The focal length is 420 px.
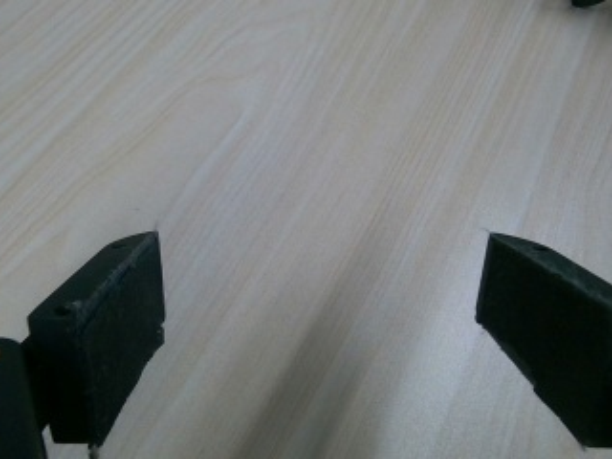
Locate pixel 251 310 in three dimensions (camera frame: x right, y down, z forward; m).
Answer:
(-0.020, 0.029, 0.149)

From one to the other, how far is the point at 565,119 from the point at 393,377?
0.468 ft

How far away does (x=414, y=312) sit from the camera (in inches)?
6.05

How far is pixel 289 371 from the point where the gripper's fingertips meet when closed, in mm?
51

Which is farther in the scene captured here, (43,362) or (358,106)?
(358,106)

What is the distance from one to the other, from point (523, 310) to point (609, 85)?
177 millimetres

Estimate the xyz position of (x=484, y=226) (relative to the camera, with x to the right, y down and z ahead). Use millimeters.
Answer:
(71, -1, 170)

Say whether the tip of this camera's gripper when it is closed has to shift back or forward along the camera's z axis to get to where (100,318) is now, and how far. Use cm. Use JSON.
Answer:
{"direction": "back", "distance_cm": 4.7}

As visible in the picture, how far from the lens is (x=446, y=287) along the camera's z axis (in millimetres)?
158

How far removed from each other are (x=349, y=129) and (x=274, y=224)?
5.6cm

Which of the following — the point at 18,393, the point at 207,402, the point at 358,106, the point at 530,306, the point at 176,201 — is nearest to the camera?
the point at 18,393

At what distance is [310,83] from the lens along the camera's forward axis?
0.190 metres

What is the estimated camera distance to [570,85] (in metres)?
0.202

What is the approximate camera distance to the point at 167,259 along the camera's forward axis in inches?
6.03

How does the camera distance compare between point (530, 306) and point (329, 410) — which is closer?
point (530, 306)

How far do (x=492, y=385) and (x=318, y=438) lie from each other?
0.063m

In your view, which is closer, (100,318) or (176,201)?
(100,318)

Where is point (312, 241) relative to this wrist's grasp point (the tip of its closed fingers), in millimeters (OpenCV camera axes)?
(-1, -3, 47)

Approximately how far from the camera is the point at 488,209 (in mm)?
173

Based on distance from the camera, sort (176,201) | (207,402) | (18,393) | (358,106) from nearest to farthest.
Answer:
(18,393) < (207,402) < (176,201) < (358,106)

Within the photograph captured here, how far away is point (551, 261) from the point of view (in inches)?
3.23

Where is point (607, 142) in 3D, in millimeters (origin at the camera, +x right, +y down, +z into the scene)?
(134, -39, 190)

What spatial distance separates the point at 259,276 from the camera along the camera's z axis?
154 millimetres

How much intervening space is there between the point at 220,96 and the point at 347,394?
0.436ft

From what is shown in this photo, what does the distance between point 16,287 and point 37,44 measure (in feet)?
0.385

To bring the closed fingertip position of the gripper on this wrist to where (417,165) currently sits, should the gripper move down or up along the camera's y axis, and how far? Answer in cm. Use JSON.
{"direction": "up", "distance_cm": 3.5}

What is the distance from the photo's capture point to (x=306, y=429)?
0.136 metres
